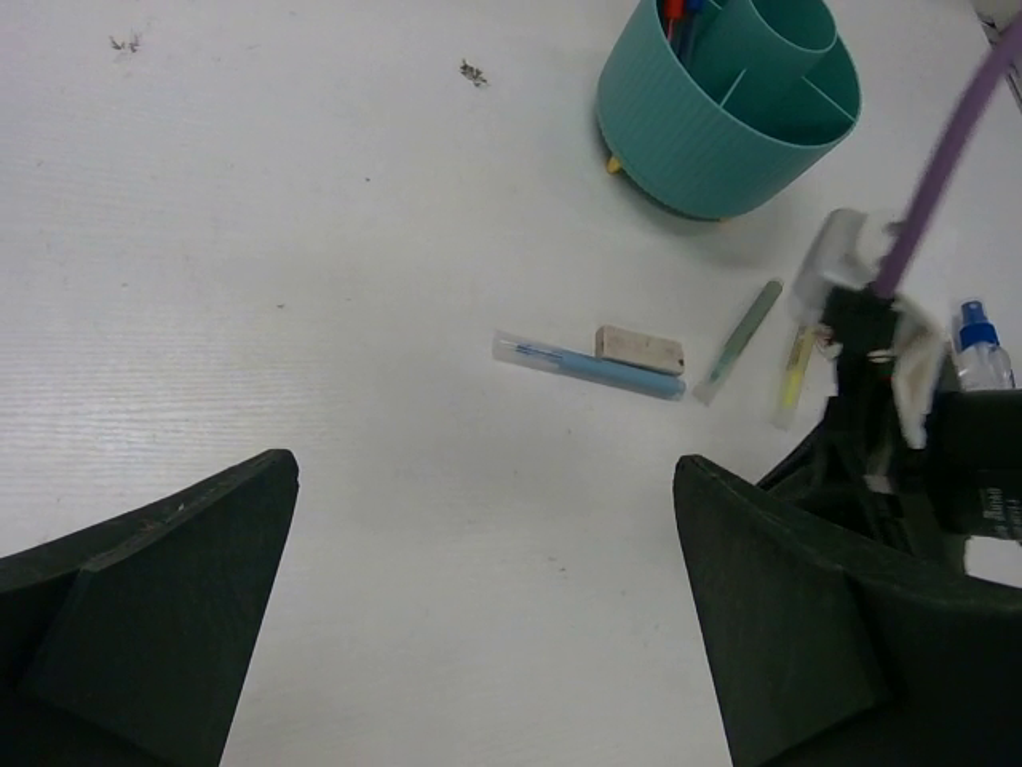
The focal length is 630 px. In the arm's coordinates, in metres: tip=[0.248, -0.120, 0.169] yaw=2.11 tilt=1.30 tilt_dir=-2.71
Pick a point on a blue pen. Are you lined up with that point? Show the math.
Blue pen: pixel (537, 355)
Going straight down, the gripper lands at: (372, 553)
Error right in the image ≈ 0.080 m
Error up in the image ≈ 0.110 m
Image right, in the arm's axes = (cos(yaw), sin(yaw)) = (cos(2.11), sin(2.11)) = (-0.513, 0.858)
Image up, in the arm's axes = (-sin(yaw), cos(yaw)) = (-0.858, -0.513)
Move = error right * image right + error up * image up = 0.080 * (-0.513, 0.858) + 0.110 * (-0.858, -0.513) = (-0.135, 0.012) m
Goal = tip + move = (0.248, -0.120) + (-0.135, 0.012) = (0.113, -0.108) m
Length of the move = sqrt((-0.135)^2 + 0.012^2) = 0.136 m
Lined up (within 0.02 m)? 0.136 >= 0.02, so no
